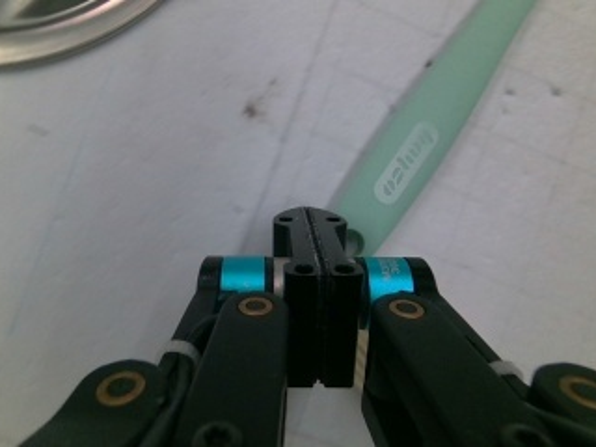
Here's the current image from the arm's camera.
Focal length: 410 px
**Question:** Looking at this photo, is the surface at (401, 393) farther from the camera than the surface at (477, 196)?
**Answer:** No.

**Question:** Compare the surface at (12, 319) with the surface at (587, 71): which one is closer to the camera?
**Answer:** The surface at (12, 319).

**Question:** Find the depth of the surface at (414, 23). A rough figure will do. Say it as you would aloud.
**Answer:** Twelve centimetres.

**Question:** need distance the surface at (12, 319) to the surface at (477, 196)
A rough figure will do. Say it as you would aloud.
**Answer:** Thirteen centimetres.

